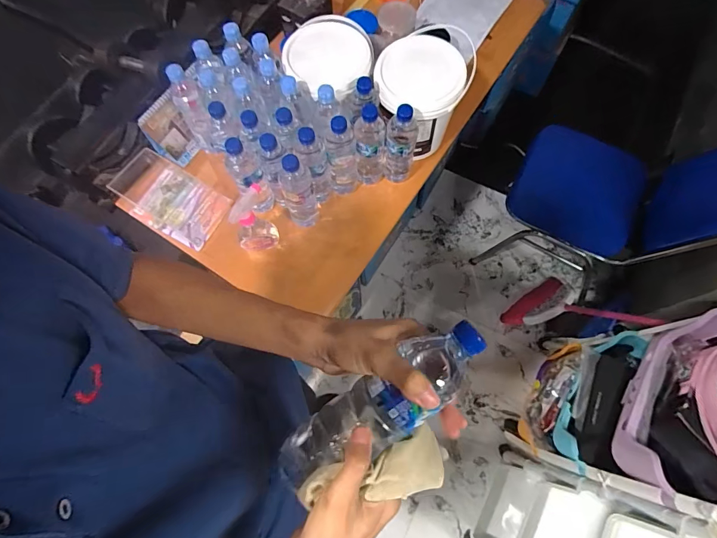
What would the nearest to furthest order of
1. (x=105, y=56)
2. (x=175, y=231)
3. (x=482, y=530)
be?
(x=175, y=231) → (x=105, y=56) → (x=482, y=530)

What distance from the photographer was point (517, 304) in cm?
170.8

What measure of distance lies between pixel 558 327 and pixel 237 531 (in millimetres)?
1569

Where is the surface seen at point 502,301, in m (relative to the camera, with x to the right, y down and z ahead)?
(0.636, 0.144, 1.728)

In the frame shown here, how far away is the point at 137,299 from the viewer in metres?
0.434

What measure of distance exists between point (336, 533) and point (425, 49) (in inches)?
36.19

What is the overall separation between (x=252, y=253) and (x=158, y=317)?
488 millimetres

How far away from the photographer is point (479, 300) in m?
1.730

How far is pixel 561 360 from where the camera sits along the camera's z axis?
1359 millimetres

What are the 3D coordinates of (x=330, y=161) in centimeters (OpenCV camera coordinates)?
(-5.9, -23.0, 83.6)

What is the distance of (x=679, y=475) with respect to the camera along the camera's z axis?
30.68 inches

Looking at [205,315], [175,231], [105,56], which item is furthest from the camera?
[105,56]

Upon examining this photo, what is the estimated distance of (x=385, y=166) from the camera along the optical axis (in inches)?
38.19

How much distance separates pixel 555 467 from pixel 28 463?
123.2 cm

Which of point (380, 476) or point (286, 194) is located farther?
point (286, 194)

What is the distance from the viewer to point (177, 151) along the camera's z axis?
0.998 metres

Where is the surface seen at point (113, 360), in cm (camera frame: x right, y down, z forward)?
(-19.7, 7.3, 31.3)

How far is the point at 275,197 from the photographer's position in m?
0.963

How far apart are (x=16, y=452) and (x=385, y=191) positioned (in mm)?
851

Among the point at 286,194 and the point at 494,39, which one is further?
the point at 494,39

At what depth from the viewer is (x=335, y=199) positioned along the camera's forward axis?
3.210 ft

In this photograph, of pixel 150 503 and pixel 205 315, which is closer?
pixel 150 503

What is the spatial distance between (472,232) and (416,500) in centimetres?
115.6
